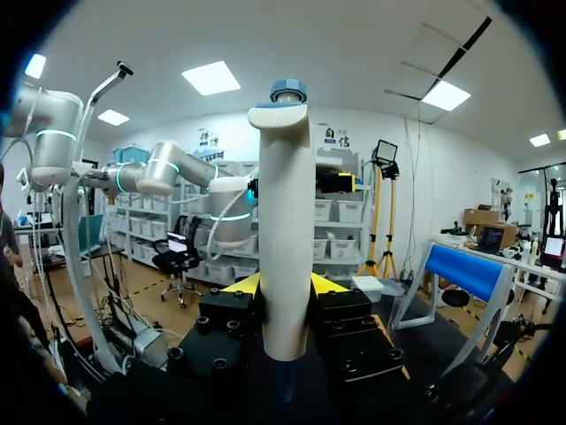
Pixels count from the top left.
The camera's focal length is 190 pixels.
Operator: Estimate how far the pipette at 287,222 lies from the spot at pixel 227,151 in the physical scene.
A. 2.88 m
B. 1.68 m
C. 0.57 m
D. 0.98 m
Robot: A
Operator: Need the camera-distance difference: the spot at pixel 240,162 minus the pipette at 287,222.
A. 4.50 m
B. 2.06 m
C. 0.43 m
D. 0.94 m
Robot: B
Operator: the depth at the spot at pixel 400,269?
A. 4.41 m
B. 2.29 m
Robot: B
Operator: Which of these is closer to the viewer: the spot at pixel 423,239 or the spot at pixel 420,273?
A. the spot at pixel 420,273
B. the spot at pixel 423,239
Robot: A
Operator: What's the distance to the spot at pixel 425,154 from the camera position?
A. 1.47 m
B. 0.60 m
C. 2.30 m
D. 0.94 m
Robot: C
Operator: Could you estimate how far the spot at pixel 227,151 is from the camera?
A. 1.46 m
B. 0.44 m
C. 0.80 m
D. 2.68 m
Robot: D
Operator: Find the distance between the spot at pixel 188,318 and the camera.
A. 2.26 m
B. 1.36 m
C. 0.82 m
Robot: B
